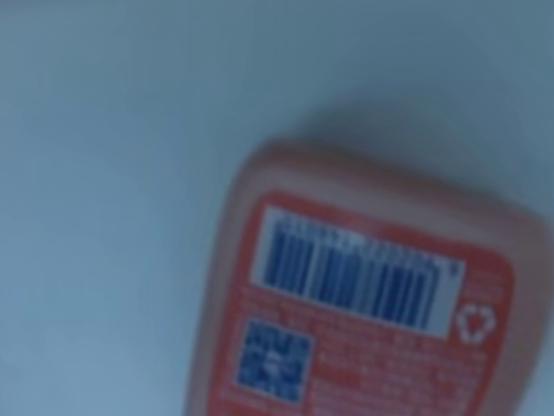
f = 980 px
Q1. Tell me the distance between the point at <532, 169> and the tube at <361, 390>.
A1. 5.1 cm

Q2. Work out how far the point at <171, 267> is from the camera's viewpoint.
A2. 18.4 cm

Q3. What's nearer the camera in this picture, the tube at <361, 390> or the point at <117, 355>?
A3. the tube at <361, 390>

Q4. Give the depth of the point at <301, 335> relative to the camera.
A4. 15.6 cm

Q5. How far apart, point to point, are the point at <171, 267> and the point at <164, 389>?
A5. 2.4 cm

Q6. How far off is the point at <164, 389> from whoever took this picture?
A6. 18.7 cm

